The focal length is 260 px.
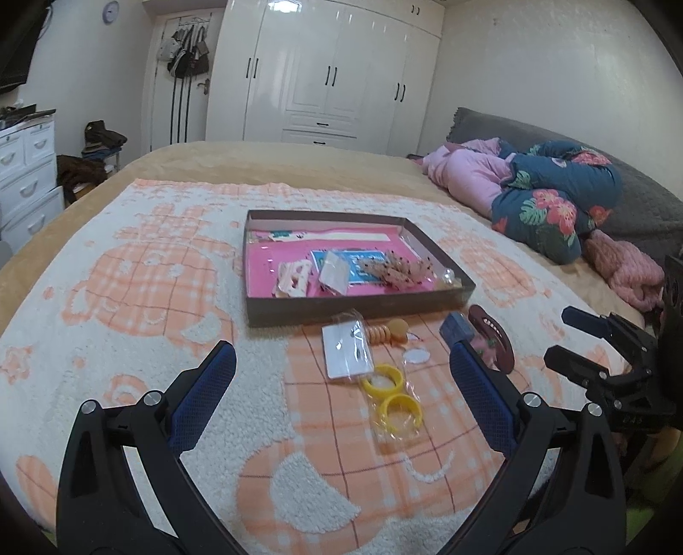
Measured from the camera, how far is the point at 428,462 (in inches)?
6.13

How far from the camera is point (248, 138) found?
2266 mm

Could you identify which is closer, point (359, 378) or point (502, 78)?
point (359, 378)

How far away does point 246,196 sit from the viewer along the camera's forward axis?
1.803 ft

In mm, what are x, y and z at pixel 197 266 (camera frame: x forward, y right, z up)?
(311, -189, 8)

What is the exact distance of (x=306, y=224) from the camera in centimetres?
45.1

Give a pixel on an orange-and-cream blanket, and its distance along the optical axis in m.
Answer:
[150, 299], 0.243 m

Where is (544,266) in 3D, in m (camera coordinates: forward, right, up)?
(0.579, 0.572, 0.015)

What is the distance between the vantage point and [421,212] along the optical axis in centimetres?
68.5

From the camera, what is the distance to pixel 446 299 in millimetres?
325

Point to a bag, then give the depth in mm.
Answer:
(395, 401), 194 mm

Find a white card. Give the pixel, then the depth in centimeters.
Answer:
(347, 353), 22.7 centimeters

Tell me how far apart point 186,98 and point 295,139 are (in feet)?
4.87

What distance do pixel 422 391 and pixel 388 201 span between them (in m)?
0.58

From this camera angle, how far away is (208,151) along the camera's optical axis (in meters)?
1.04

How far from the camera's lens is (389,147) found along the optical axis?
272.9 centimetres

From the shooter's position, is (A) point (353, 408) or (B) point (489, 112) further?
(B) point (489, 112)

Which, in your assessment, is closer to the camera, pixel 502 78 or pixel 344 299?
pixel 344 299

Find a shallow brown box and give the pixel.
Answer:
[359,308]

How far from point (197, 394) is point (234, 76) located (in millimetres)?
2784

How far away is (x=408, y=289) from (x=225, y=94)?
2.63 meters
